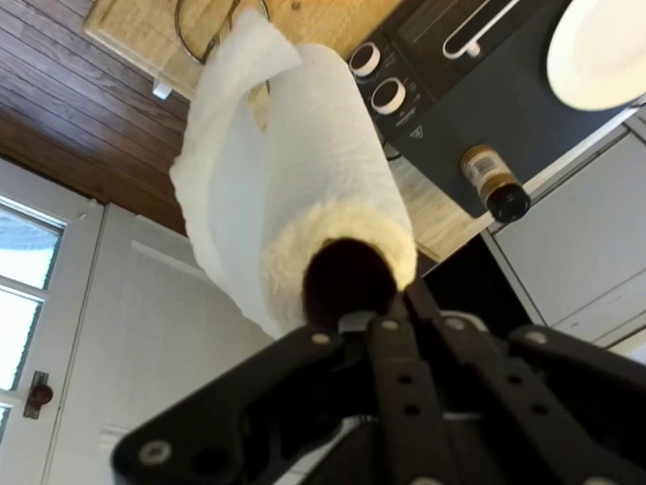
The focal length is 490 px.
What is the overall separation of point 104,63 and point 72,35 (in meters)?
0.118

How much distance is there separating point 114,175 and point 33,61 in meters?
0.472

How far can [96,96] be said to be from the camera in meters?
1.638

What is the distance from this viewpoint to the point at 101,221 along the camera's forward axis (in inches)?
73.37

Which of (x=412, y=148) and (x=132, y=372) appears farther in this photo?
(x=132, y=372)

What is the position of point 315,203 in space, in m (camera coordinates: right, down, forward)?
(-0.003, -0.012, 0.159)

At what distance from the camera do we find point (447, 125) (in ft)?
1.965

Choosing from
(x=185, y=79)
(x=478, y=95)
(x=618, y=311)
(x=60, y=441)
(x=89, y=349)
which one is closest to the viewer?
(x=478, y=95)

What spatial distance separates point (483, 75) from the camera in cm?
56.1

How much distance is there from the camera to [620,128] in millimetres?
1882

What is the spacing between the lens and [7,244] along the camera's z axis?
62.40 inches

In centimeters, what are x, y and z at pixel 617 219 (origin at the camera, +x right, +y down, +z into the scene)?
(102.2, -8.1, 175.6)

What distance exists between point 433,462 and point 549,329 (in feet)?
0.208

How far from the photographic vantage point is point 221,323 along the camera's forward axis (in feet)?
6.519

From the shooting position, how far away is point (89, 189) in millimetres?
1876

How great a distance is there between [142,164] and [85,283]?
19.47 inches

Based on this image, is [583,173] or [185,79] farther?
[583,173]
